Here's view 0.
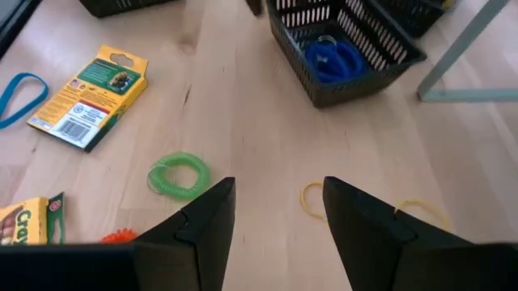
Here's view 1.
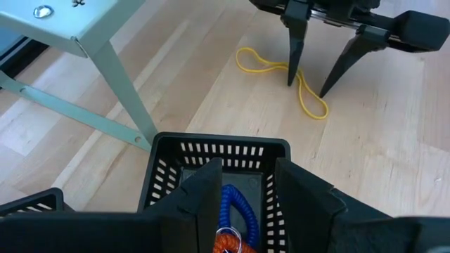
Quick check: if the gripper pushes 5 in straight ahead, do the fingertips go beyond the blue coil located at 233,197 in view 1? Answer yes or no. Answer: yes
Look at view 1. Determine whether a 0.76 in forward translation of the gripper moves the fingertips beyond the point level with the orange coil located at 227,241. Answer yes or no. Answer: no
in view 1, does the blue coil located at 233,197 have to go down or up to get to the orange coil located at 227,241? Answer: down
